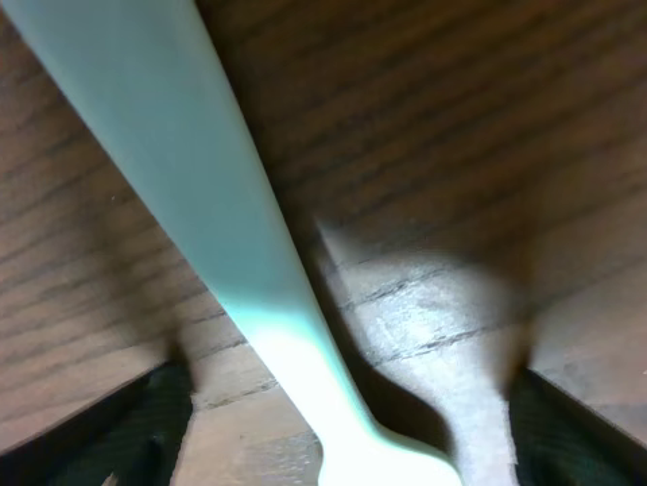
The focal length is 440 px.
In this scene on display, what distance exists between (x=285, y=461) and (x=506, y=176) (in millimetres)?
89

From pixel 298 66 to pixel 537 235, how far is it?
4.8 centimetres

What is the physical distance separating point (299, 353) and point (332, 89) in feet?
0.145

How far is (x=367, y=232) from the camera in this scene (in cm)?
7.6

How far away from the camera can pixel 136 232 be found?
0.079 m

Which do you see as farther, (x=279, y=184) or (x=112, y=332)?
(x=112, y=332)

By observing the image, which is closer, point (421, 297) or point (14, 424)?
point (421, 297)

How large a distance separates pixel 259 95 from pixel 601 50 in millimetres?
49

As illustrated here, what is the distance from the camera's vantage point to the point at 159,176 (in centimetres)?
6.3

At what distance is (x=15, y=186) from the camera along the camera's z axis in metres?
0.075

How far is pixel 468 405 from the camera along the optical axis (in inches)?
3.85

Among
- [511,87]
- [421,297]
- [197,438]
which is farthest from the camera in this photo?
[197,438]

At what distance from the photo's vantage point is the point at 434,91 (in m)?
0.063

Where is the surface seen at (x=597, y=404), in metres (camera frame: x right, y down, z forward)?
(0.062, 0.036, 0.095)

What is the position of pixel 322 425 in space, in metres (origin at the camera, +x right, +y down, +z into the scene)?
(0.000, 0.036, 0.087)

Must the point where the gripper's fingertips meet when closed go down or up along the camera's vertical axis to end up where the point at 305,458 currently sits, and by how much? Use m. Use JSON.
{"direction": "down", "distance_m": 0.020}

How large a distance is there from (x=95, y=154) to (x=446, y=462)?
0.306 ft

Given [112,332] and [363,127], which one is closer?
[363,127]

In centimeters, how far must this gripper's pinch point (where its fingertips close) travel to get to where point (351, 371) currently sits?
0.7

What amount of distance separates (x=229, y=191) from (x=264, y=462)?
0.265 feet

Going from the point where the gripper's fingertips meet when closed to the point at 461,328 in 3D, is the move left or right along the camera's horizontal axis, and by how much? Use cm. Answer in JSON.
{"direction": "right", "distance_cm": 2.3}

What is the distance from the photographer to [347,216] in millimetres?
74

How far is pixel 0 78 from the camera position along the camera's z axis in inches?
2.60

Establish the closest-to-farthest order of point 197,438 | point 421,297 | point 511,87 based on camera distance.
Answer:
1. point 511,87
2. point 421,297
3. point 197,438

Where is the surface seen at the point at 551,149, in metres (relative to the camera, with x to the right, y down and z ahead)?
(0.036, -0.015, 0.066)

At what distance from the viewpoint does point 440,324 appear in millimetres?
86

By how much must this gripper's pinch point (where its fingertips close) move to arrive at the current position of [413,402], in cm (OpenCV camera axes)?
(1.6, 0.2, 0.3)
